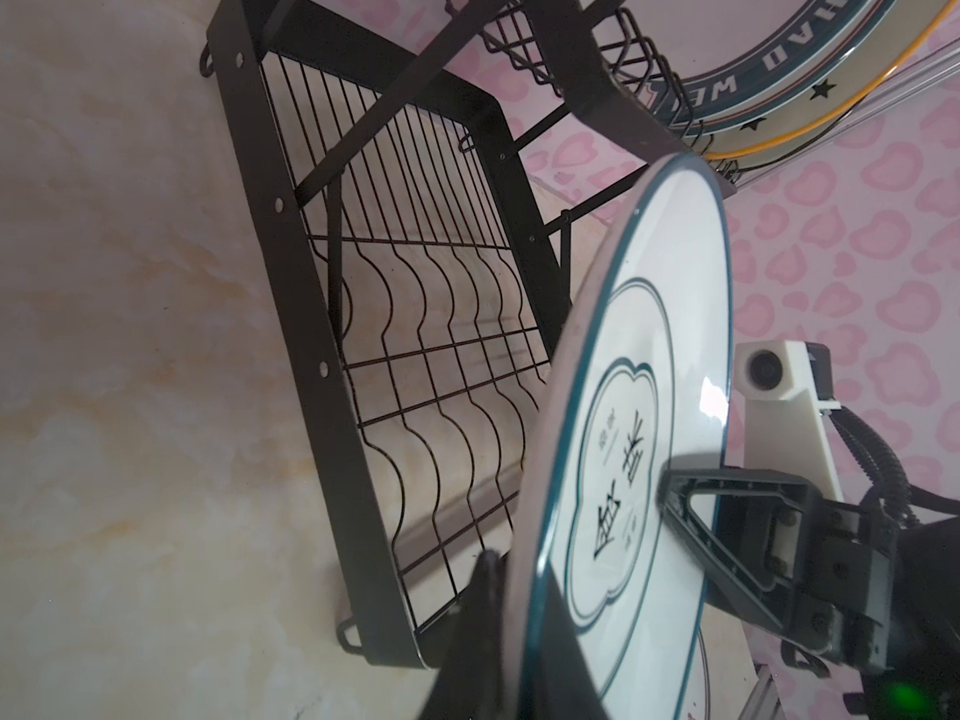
The dish rack at (417, 271) within 800 mm of the fingers' ends? True or false? -> true
